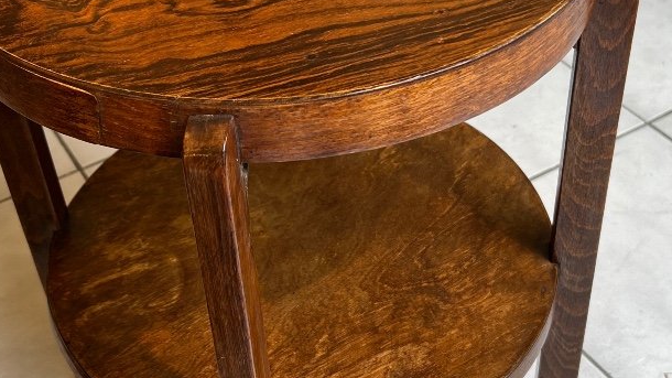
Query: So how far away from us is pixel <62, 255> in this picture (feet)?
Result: 4.7 ft
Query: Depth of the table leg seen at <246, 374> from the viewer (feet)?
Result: 3.6 ft
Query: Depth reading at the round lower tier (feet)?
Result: 4.5 ft
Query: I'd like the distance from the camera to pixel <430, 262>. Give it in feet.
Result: 4.5 ft
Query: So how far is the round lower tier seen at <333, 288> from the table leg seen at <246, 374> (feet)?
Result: 0.9 ft
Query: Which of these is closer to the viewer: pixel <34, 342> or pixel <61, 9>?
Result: pixel <61, 9>
